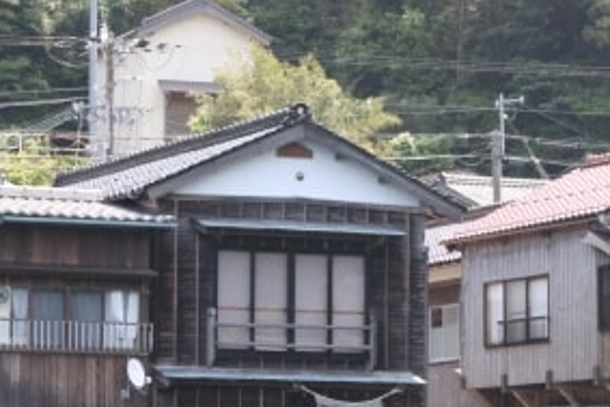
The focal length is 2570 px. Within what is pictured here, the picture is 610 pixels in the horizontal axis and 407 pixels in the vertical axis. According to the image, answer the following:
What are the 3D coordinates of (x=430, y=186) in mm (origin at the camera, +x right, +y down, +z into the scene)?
(2218, -306, 45661)

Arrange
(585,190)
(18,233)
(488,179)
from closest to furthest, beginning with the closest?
(18,233)
(585,190)
(488,179)

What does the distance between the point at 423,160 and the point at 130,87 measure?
954 cm

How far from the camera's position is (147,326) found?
4271cm

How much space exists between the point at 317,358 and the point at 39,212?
18.6ft

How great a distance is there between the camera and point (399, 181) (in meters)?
44.4

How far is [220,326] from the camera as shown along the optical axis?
43.3m

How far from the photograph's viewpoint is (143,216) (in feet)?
139

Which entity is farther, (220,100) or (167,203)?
(220,100)

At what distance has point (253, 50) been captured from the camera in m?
73.4

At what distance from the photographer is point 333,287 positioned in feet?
145

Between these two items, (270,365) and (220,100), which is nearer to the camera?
(270,365)

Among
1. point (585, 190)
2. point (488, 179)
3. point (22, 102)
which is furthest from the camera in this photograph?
point (22, 102)

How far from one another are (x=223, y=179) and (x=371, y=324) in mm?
3642

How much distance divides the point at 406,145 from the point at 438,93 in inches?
219

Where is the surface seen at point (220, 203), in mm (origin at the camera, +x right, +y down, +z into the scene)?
(-1419, 0, 43479)

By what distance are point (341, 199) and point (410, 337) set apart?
275 centimetres

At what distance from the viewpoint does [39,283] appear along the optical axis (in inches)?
1656

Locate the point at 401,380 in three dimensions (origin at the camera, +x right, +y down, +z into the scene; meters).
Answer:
(1.67, 3.03, 44.10)

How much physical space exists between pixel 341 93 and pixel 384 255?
30.7 m

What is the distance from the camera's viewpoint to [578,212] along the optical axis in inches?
1863

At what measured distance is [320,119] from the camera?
226 ft

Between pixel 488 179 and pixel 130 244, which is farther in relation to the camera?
pixel 488 179
